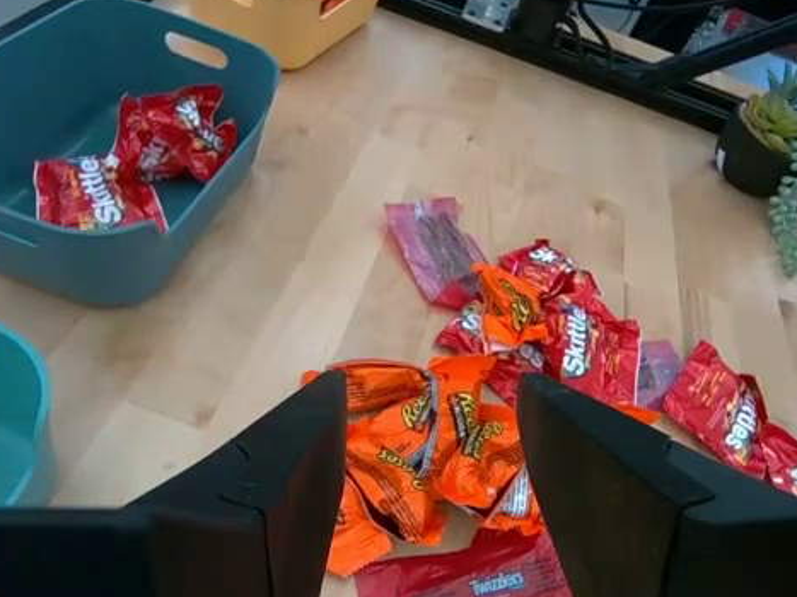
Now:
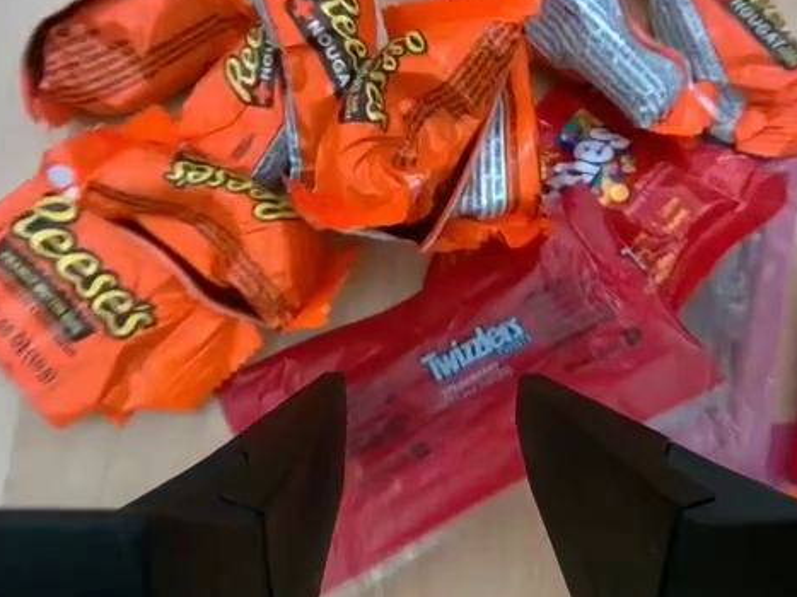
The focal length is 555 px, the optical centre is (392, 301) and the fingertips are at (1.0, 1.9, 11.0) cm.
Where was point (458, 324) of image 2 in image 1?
[490, 568]
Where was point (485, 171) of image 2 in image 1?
[516, 494]
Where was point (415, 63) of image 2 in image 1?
[496, 438]
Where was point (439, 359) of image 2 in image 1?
[479, 584]
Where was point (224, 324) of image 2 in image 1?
[375, 534]
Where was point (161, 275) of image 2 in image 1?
[353, 499]
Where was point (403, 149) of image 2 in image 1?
[483, 473]
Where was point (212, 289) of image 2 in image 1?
[376, 514]
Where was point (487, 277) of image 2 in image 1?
[508, 547]
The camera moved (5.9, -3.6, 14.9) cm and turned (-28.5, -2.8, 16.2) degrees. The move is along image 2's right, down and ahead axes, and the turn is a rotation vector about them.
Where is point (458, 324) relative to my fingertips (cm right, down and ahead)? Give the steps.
Match in image 1: (490, 568)
Lens distortion: small
With the camera's turn undone = (490, 568) rotated by (28.5, 2.8, -16.2) degrees = (537, 240)
Shift in y = 240 - 324 = -84 px
Pixels from centre = 240 - 301 = -61 px
Depth = (focal length * move down - pixels from centre * move ahead) / shift = (555 * (-3.6) - (-61) * 14.9) / (-84) = (-1998 - (-908.9)) / (-84) = -1089.1 / (-84) = 13.0 cm
Right of the camera = (x - centre x) * depth / focal length = (458 - 392) * 13.0 / 555 = 1.5 cm
Down from the camera = (y - centre y) * depth / focal length = (324 - 301) * 13.0 / 555 = 0.5 cm
From the fingertips = (right, down, depth) - fingertips = (1.5, 0.5, 13.0) - (1.0, 1.9, 11.0) = (0.5, -1.4, 2.0) cm
Between the fingers? no
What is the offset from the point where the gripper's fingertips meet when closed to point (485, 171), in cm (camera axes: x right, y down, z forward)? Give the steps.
Match in image 1: (516, 494)
Lens distortion: small
With the camera's turn undone = (516, 494) rotated by (28.5, 2.8, -16.2) degrees = (550, 169)
Shift in x = 550 - 485 = 65 px
Pixels from centre = 550 - 392 = 158 px
Depth = (focal length * move right - pixels from centre * move ahead) / shift = (555 * 5.9 - 158 * 14.9) / 65 = (3274.5 - 2354.2) / 65 = 920.3 / 65 = 14.2 cm
Right of the camera = (x - centre x) * depth / focal length = (485 - 392) * 14.2 / 555 = 2.4 cm
Down from the camera = (y - centre y) * depth / focal length = (171 - 301) * 14.2 / 555 = -3.3 cm
From the fingertips = (right, down, depth) - fingertips = (2.4, -3.3, 14.2) - (1.0, 1.9, 11.0) = (1.4, -5.2, 3.2) cm
Between the fingers? no
